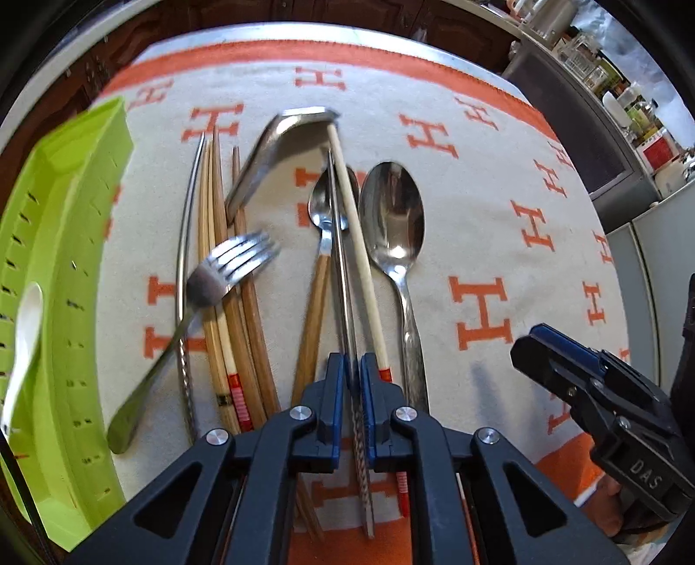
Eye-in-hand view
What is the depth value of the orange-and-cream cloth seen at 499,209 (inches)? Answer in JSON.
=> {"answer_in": 7.2}
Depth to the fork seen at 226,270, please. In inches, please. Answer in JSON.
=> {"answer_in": 4.5}
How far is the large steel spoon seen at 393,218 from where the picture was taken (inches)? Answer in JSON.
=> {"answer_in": 5.4}
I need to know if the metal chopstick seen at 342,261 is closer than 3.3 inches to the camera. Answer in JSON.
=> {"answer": false}
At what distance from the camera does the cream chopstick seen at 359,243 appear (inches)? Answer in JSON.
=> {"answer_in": 5.3}
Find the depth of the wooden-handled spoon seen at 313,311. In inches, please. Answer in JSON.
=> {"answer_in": 5.1}
